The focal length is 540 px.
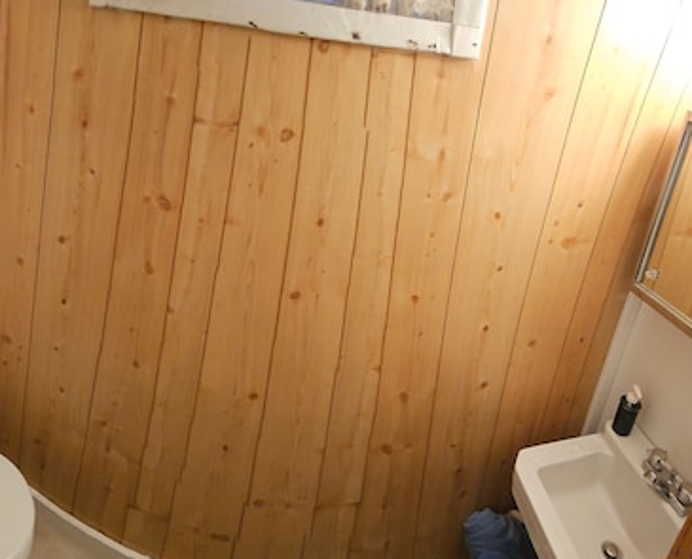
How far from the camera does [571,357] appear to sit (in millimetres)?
1801

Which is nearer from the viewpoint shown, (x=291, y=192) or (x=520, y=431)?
(x=291, y=192)

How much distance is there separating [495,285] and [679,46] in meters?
0.69

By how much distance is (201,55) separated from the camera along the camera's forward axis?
4.03ft

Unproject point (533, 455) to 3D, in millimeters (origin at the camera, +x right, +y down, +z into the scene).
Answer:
(530, 527, 1730)

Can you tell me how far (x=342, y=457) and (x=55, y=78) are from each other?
4.33 ft

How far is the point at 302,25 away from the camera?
1.20m

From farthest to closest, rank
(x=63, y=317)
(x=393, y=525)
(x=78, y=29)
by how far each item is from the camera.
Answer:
(x=393, y=525) > (x=63, y=317) > (x=78, y=29)

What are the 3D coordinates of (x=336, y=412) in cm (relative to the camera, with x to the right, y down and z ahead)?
(-4, 38, 157)

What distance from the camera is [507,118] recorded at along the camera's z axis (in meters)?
1.40

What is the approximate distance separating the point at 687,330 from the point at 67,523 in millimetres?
1951

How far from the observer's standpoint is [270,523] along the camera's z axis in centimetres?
167

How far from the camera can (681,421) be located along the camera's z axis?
66.3 inches

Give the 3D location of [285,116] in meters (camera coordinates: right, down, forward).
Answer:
(-0.15, -0.38, 1.29)

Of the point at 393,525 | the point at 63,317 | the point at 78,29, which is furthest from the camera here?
the point at 393,525

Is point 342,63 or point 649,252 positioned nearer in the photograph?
point 342,63

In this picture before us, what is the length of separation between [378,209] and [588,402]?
1.04 meters

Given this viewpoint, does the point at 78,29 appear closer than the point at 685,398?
Yes

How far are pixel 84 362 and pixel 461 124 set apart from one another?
4.05 feet

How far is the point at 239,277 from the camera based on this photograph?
141 centimetres

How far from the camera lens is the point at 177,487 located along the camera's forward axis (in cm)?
161

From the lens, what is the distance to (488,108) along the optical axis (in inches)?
54.3

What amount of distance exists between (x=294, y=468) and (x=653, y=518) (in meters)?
0.97
